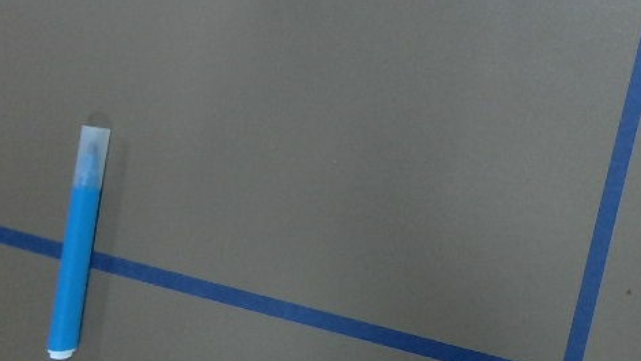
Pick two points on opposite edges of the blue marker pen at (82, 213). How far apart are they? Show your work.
Real size ≈ 13.2 cm
Endpoints: (60, 358), (96, 127)
Size in the image = √((96 − 60)² + (358 − 127)²) = 234 px
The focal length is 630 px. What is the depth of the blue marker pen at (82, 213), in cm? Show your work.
Depth = focal length × real size ÷ size in the image = 630 × 13.2 ÷ 234 = 35.5 cm
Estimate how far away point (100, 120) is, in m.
0.369
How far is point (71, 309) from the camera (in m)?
0.355
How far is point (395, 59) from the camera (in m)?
0.359
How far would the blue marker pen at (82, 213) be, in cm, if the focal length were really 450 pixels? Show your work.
Depth = focal length × real size ÷ size in the image = 450 × 13.2 ÷ 234 = 25.4 cm
